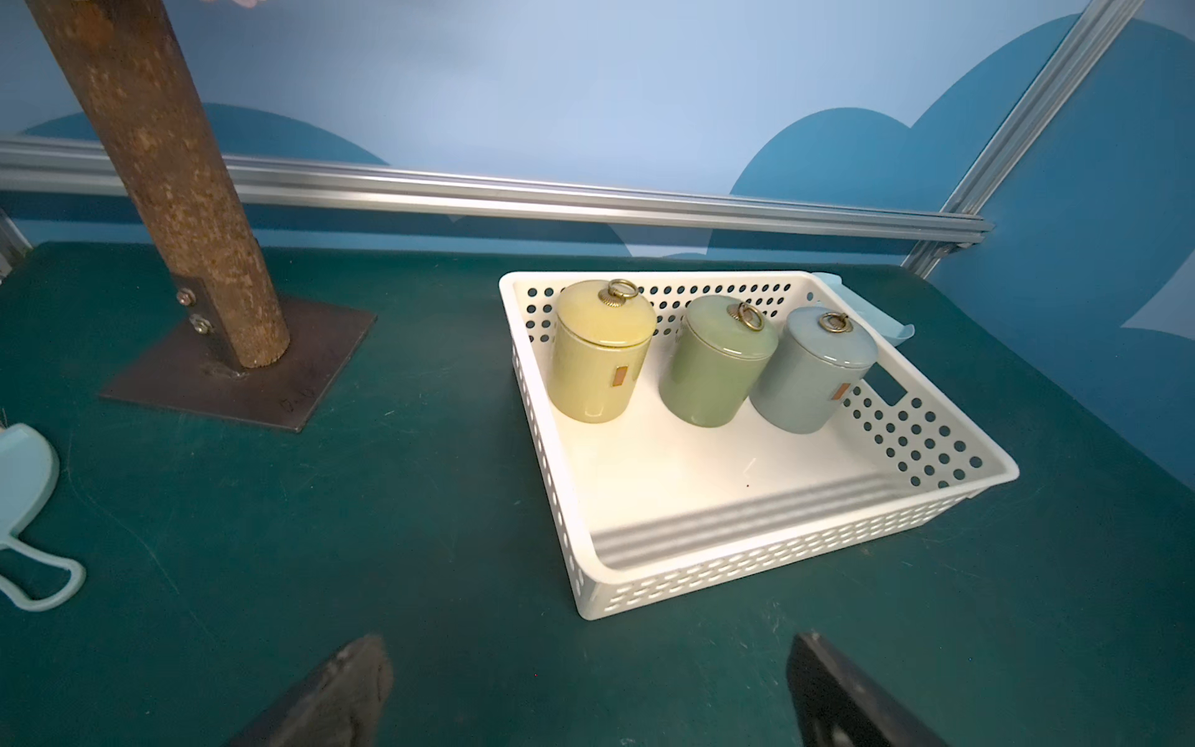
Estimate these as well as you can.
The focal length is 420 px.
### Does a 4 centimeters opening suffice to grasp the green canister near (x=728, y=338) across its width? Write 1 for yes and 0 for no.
0

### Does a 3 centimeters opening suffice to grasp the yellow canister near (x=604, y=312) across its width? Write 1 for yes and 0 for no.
0

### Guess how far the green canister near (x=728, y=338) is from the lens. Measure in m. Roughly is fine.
0.32

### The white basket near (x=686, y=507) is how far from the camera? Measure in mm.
318

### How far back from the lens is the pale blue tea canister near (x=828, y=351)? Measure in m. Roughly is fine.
0.34

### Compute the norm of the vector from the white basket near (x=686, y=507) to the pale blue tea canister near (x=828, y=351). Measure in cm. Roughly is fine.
16

